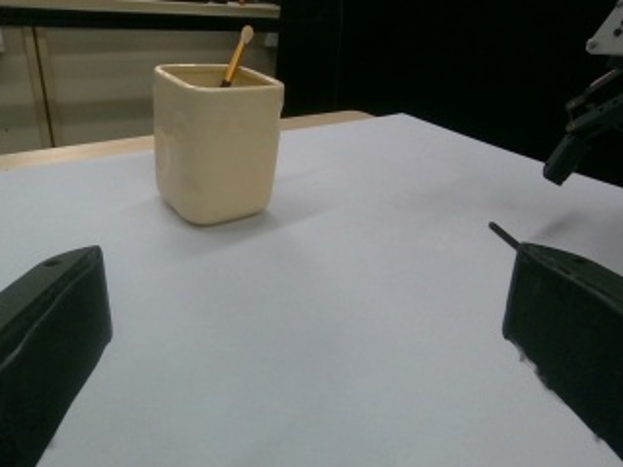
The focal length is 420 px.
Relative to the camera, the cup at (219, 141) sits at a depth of 29.4 cm.
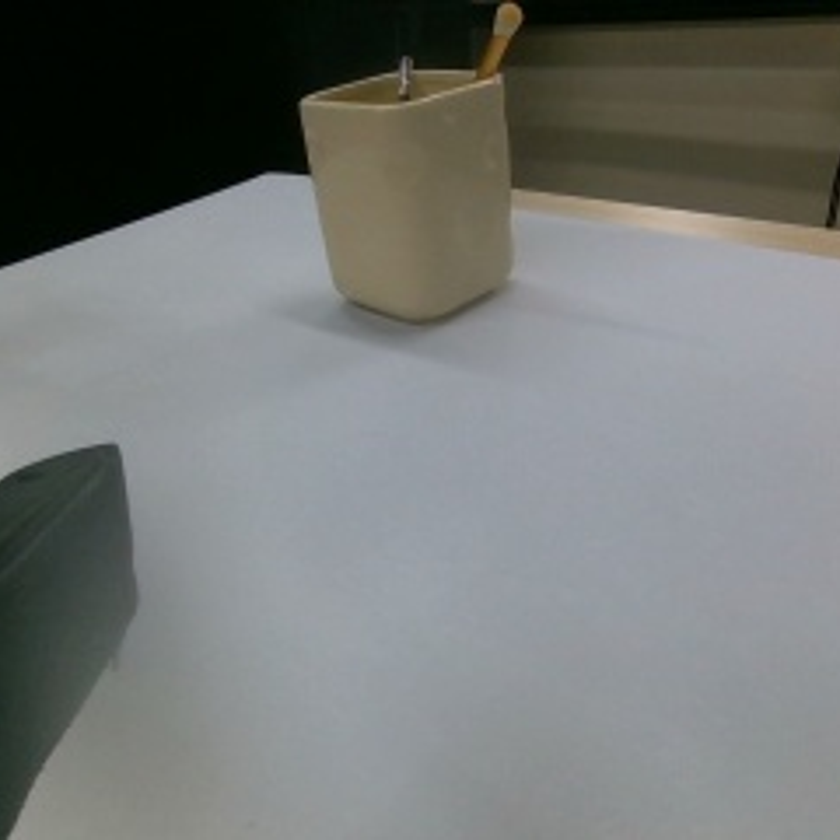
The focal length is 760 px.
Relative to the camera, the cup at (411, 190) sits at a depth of 35.1 cm.
